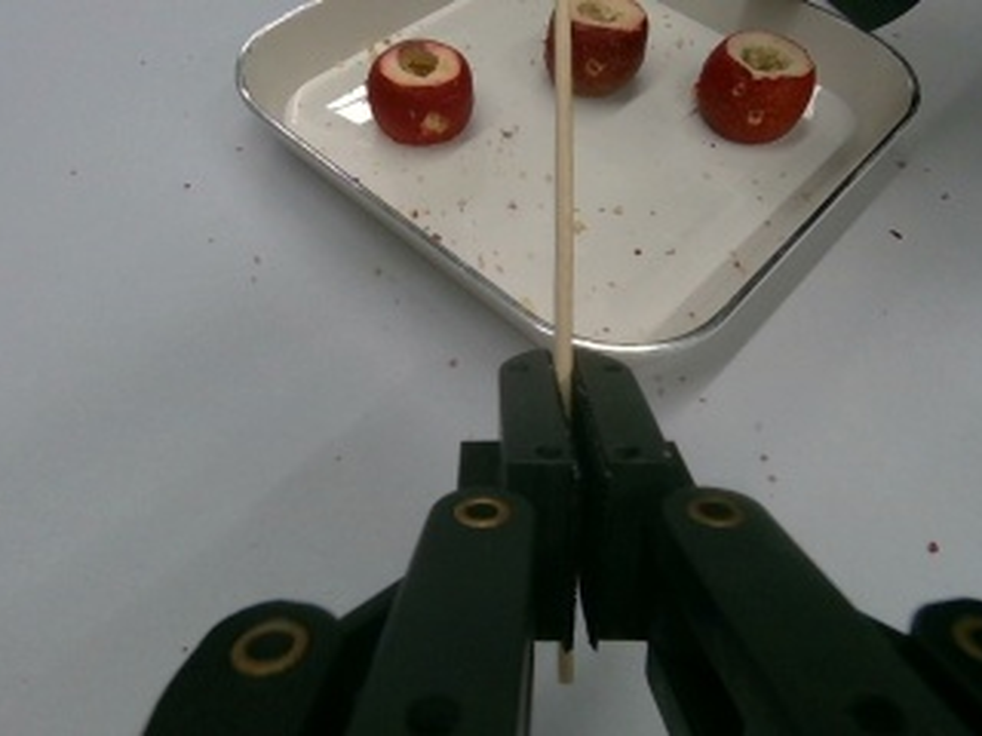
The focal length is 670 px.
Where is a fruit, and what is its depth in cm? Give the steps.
Position in the image: (418, 90)
Opposite edges: (366, 93), (471, 93)
Apparent span = 471 - 366 = 105 px
Physical span ≈ 2.8 cm
Depth = focal length × physical span / apparent span = 670 × 2.8 / 105 = 17.9 cm
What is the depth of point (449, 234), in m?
0.170
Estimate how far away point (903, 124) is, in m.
0.174
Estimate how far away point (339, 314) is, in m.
0.160
